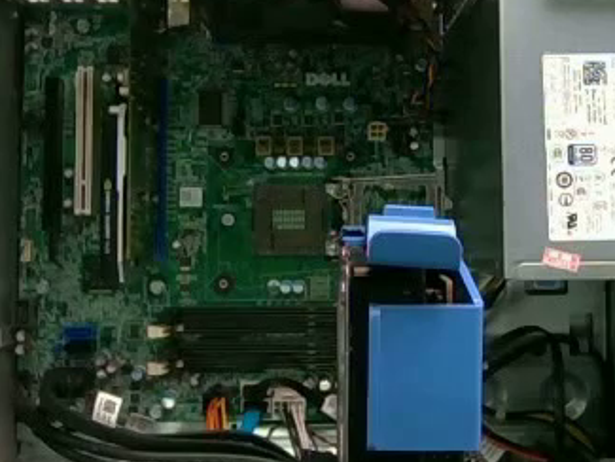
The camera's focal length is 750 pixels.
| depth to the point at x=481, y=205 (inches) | 13.5 |
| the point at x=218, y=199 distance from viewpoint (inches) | 17.5 |
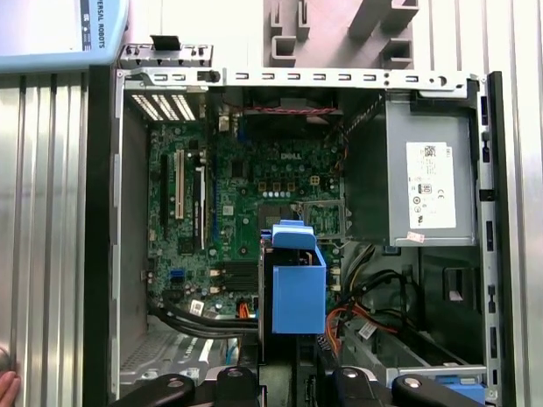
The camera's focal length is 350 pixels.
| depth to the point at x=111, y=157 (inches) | 11.3 |
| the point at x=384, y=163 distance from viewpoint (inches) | 12.5 |
